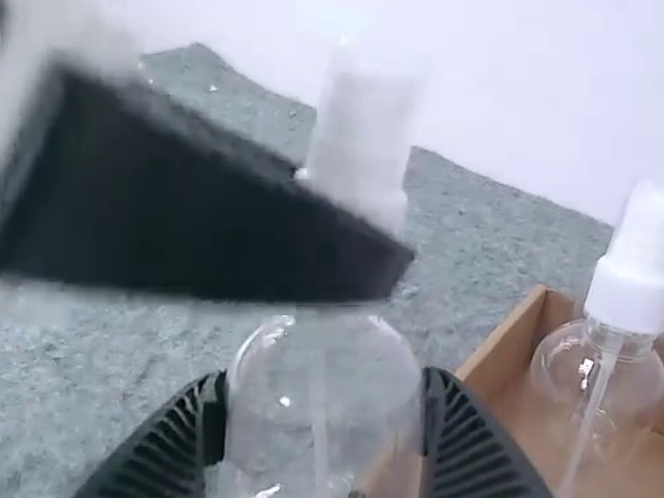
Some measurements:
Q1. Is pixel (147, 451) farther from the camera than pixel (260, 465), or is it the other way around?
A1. Pixel (260, 465).

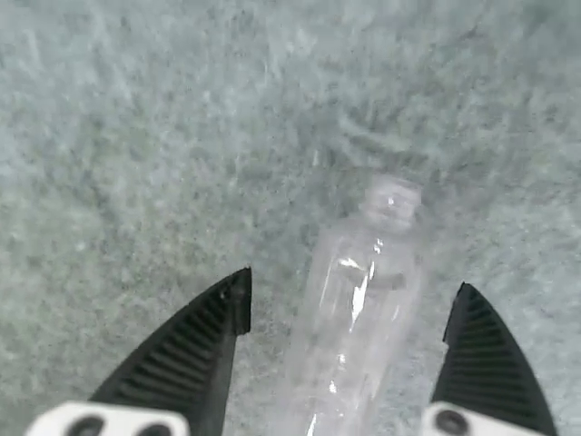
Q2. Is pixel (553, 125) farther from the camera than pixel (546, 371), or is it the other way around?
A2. Pixel (546, 371).

